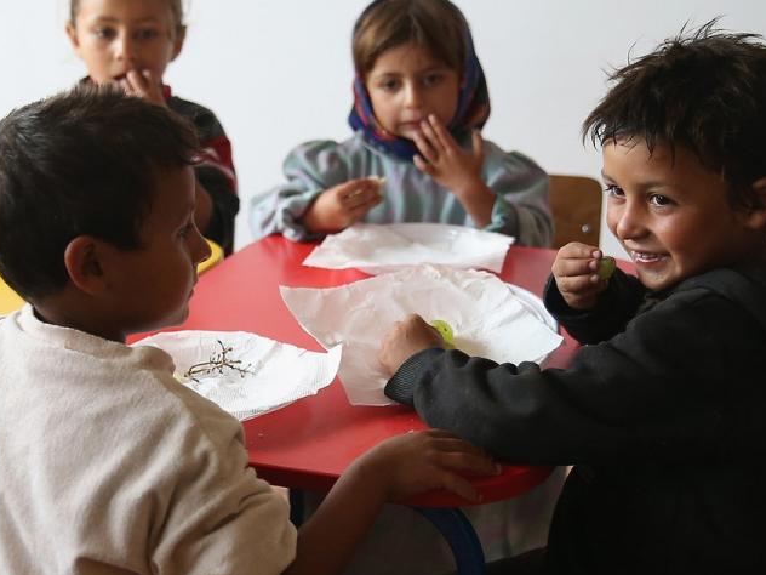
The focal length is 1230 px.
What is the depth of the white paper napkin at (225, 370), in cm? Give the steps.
Opposite edges: (134, 344), (337, 374)
Physical size ≈ 25.6 cm
Size in the image = √((337 − 134)² + (374 − 344)²) = 205 px
Distance from the camera = focal length × physical size / size in the image = 1230 × 25.6 / 205 = 153.6 cm
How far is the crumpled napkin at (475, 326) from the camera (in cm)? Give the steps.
Opposite edges: (279, 289), (562, 340)
Physical size ≈ 40.4 cm
Size in the image = √((562 − 279)² + (340 − 289)²) = 288 px
Distance from the camera = focal length × physical size / size in the image = 1230 × 40.4 / 288 = 172.5 cm
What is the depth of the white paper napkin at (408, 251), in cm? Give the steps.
Opposite edges: (313, 249), (511, 247)
Physical size ≈ 33.6 cm
Size in the image = √((511 − 313)² + (249 − 247)²) = 198 px
Distance from the camera = focal length × physical size / size in the image = 1230 × 33.6 / 198 = 208.7 cm
